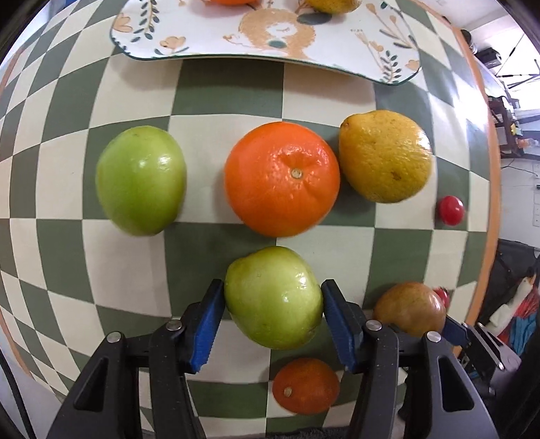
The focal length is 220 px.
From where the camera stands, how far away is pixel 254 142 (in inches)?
3.82

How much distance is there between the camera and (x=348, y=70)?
0.116 m

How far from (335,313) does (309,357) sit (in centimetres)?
9.9

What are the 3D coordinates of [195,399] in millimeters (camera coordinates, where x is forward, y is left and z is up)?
(153, 79, -185)

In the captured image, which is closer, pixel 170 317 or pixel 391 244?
pixel 170 317

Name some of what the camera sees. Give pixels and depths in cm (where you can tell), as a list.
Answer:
- small orange [305, 384]: 12.1 cm
- flower-patterned plate [208, 35]
- lemon [386, 156]: 9.7 cm
- pale green fruit [274, 304]: 9.3 cm

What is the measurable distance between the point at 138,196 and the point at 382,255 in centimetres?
17.8

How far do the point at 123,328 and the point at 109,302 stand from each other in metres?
0.026

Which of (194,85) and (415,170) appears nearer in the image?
(415,170)

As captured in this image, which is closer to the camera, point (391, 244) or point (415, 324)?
point (415, 324)

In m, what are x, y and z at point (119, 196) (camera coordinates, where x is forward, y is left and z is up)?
(0.083, 0.072, 0.011)

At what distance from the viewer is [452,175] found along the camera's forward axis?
16.7cm

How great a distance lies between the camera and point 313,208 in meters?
0.100

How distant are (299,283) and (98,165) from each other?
0.404 ft

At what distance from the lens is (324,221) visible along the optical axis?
0.150 m

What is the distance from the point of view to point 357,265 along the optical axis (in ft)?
0.519

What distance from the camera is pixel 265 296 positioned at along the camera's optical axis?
94mm

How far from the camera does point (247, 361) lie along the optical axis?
155mm
